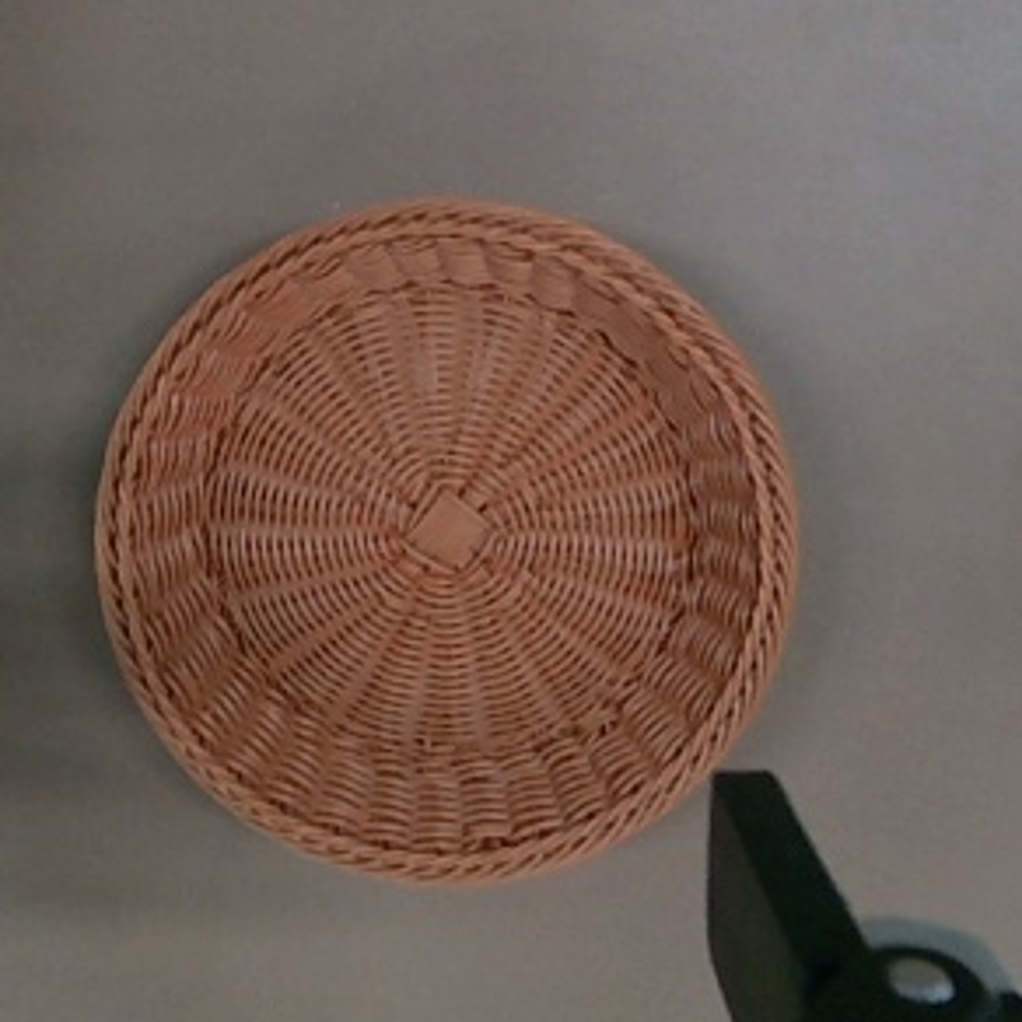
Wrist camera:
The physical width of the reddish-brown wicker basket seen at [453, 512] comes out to 29 cm.
